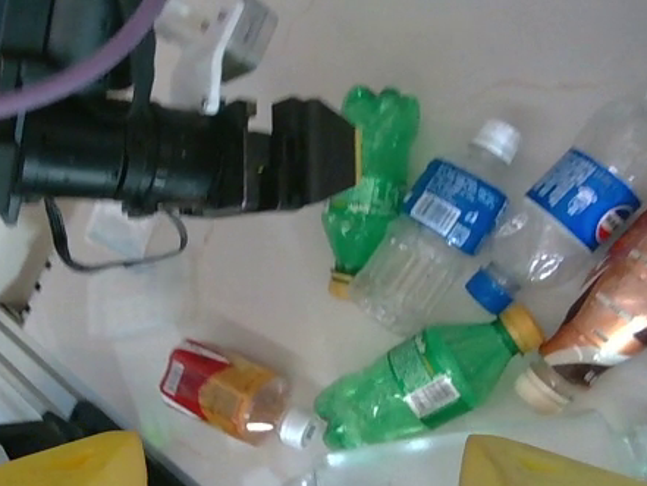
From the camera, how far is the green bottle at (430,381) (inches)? Relative to the camera, the green bottle at (430,381) sits at a depth of 14.5 inches.
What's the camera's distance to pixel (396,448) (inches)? The camera is separated from pixel (396,448) by 13.5 inches.
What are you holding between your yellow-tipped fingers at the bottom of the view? Nothing
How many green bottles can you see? There are two green bottles.
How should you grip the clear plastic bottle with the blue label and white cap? Grip it gently around the middle, since the thin plastic can crumple if squeezed hard.
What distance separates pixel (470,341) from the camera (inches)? The camera is separated from pixel (470,341) by 14.9 inches.
